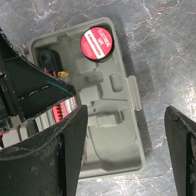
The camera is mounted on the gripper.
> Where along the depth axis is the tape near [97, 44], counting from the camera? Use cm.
about 26.7 cm
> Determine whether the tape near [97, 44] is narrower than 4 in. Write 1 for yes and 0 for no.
1
